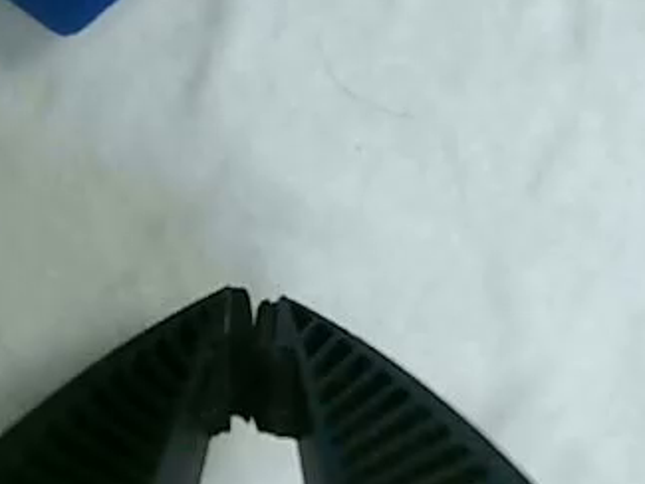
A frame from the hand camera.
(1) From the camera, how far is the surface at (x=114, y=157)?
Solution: Depth: 13.1cm.
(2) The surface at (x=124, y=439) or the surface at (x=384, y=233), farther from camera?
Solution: It would be the surface at (x=384, y=233).
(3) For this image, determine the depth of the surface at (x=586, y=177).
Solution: The depth is 14.2cm.
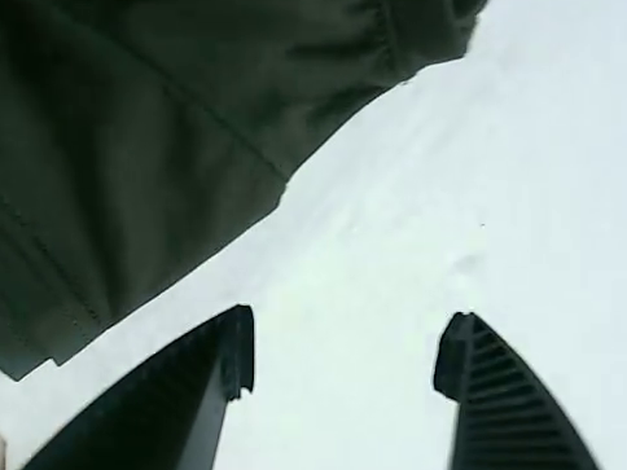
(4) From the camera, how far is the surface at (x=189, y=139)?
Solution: Depth: 19.3cm.
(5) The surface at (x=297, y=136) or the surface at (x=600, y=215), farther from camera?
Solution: It would be the surface at (x=600, y=215).
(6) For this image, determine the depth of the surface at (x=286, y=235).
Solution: The depth is 21.6cm.
